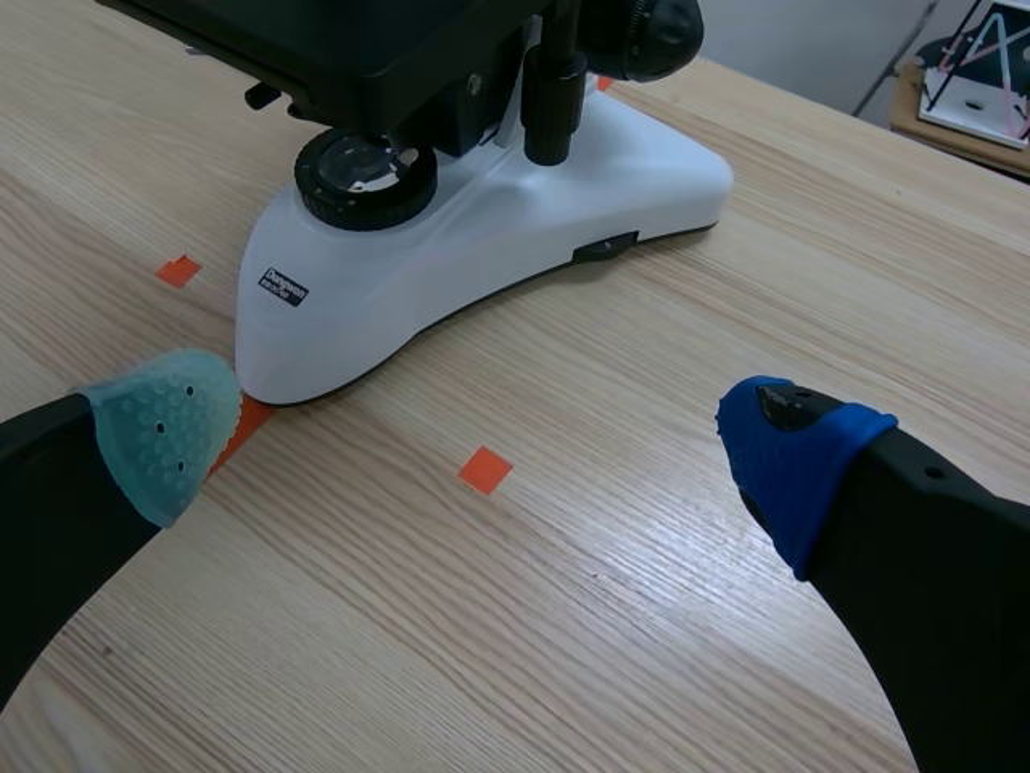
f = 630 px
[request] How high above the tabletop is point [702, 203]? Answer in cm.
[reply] about 2.9 cm
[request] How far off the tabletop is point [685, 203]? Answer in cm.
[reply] about 3.2 cm
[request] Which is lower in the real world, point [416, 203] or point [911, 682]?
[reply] point [416, 203]
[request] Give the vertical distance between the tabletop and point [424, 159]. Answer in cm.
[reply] about 8.6 cm
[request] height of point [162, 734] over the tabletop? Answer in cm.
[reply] about 0.0 cm
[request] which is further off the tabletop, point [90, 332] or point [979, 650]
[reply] point [979, 650]
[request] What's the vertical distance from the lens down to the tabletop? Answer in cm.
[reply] about 28.1 cm
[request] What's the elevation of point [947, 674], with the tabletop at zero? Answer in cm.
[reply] about 20.8 cm
